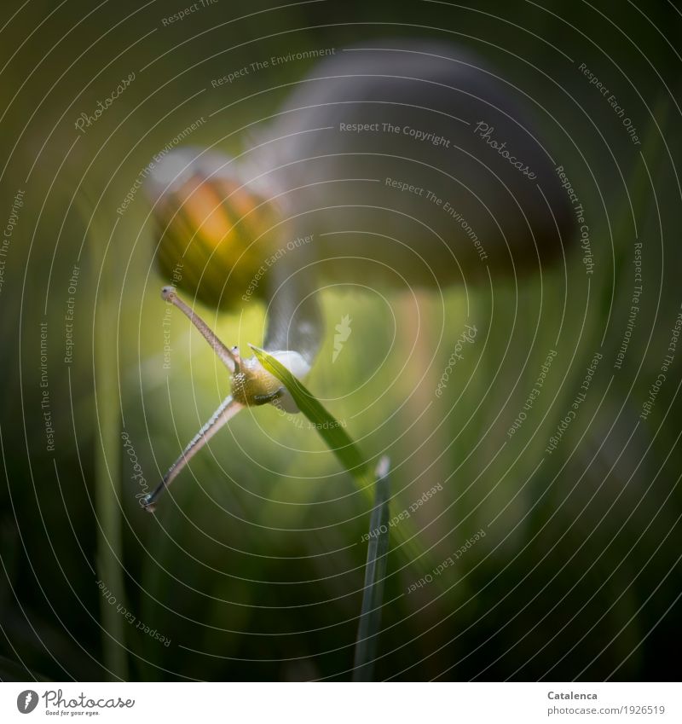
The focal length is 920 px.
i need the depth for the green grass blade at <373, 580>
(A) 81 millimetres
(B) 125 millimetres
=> (A)
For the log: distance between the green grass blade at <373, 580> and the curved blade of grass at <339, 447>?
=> 12 millimetres
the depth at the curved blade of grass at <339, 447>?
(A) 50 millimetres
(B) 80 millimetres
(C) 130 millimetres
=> (B)
